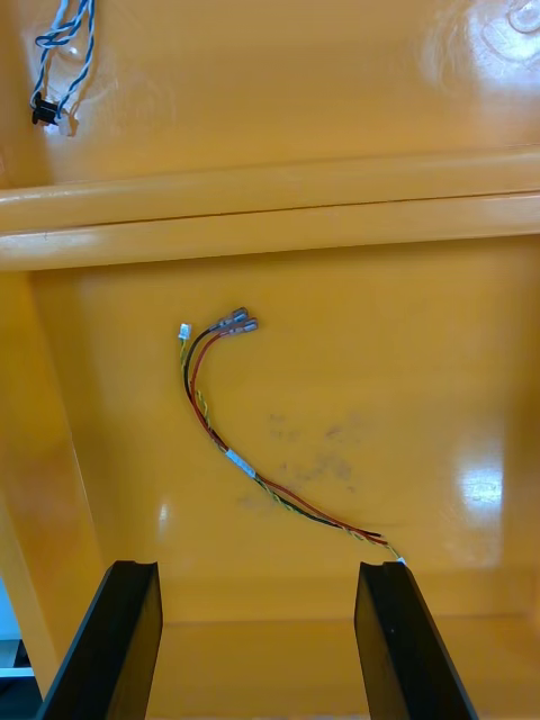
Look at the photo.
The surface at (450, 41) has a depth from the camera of 19.9 cm.
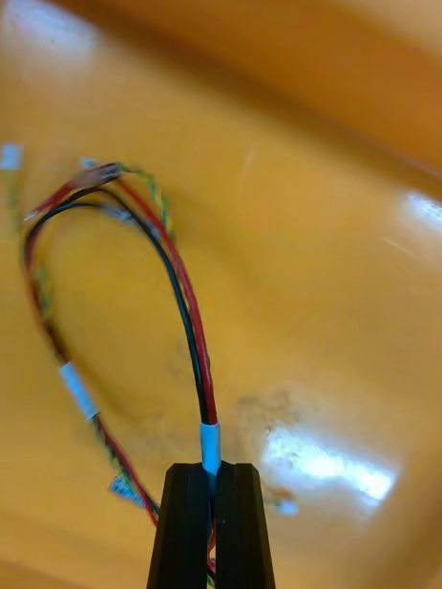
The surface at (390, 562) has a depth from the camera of 19.7 cm.
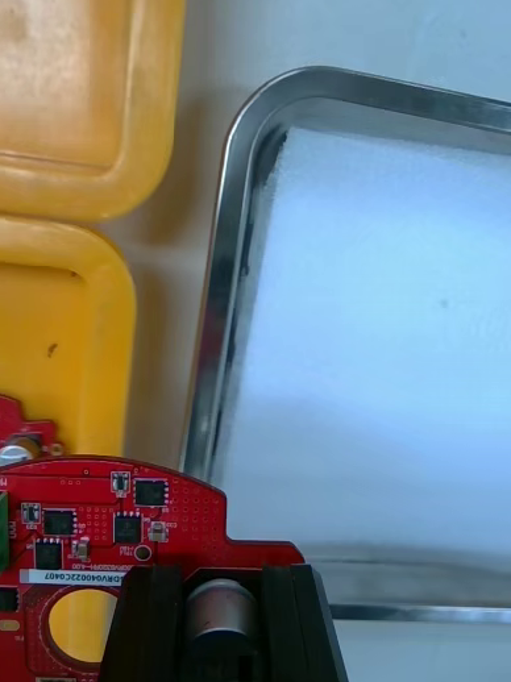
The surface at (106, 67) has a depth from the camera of 21.1 cm.
